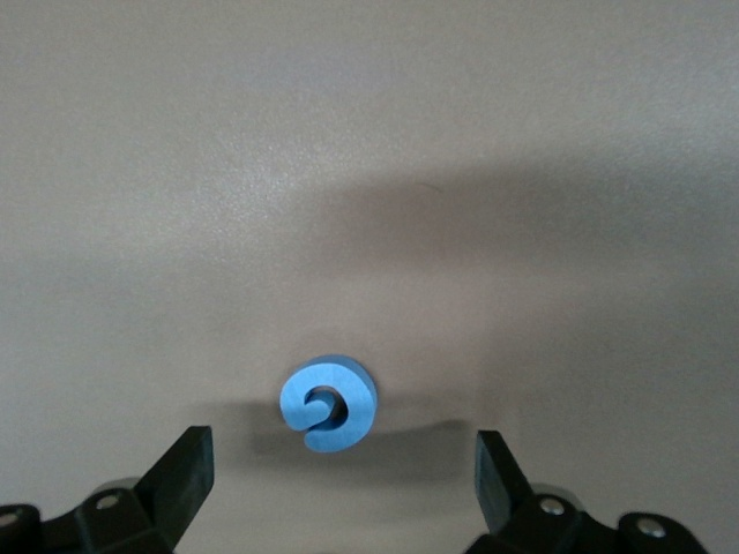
### Estimate how far from the lens the blue curled letter is. I need it in millimeters. Format: JSON
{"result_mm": 153}

### lateral/vertical alignment correction for the blue curled letter
I need it in millimeters. Format: JSON Positive means left and down.
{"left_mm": 5, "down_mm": -21}

